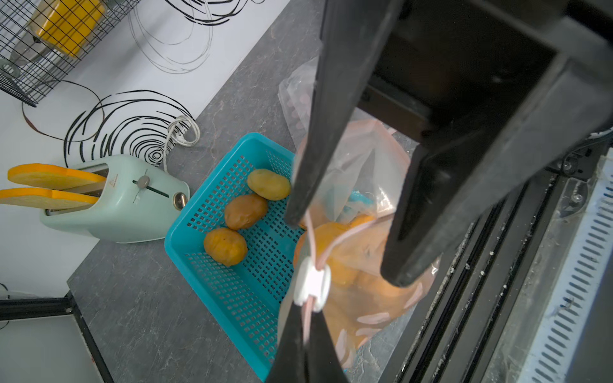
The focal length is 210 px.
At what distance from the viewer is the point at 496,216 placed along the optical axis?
358mm

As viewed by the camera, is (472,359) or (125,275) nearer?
(472,359)

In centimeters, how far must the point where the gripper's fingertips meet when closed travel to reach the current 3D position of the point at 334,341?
5.8

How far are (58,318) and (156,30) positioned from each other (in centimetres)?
71.1

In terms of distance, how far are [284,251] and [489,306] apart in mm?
336

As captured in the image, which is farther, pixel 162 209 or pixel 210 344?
pixel 162 209

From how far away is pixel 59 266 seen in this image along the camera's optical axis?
0.537m

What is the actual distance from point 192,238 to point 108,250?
0.327 metres

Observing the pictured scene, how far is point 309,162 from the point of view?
0.229 ft

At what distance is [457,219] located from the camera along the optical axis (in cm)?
6.8

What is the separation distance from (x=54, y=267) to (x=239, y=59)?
2.377 feet

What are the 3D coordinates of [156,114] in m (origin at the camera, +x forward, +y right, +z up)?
(0.575, -0.397, 0.197)

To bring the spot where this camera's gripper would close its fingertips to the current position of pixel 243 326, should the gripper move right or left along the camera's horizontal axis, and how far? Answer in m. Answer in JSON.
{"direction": "left", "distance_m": 0.090}

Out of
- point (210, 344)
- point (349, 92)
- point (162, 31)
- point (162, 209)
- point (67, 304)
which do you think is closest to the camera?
point (349, 92)

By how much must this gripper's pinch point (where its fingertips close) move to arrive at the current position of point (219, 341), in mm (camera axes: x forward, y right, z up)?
(310, -160, -211)

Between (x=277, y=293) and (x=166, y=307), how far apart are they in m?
0.253

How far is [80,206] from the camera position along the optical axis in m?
0.401

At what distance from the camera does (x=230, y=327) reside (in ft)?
1.001

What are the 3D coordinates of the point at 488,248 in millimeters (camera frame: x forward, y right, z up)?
(342, 294, -83)

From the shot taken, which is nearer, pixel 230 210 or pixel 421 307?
pixel 421 307

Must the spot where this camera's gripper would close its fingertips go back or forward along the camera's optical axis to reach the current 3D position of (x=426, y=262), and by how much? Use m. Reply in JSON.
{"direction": "back", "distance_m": 0.022}

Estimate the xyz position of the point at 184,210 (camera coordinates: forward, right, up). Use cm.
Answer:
(39.9, -22.4, -3.1)

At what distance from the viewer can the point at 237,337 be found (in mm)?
298

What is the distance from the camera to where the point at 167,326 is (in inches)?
17.40

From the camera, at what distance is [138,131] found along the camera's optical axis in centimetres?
56.0

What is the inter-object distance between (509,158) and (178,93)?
2.350ft

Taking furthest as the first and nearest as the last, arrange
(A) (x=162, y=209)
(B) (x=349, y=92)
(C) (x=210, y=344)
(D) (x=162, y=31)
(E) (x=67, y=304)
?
1. (E) (x=67, y=304)
2. (D) (x=162, y=31)
3. (A) (x=162, y=209)
4. (C) (x=210, y=344)
5. (B) (x=349, y=92)
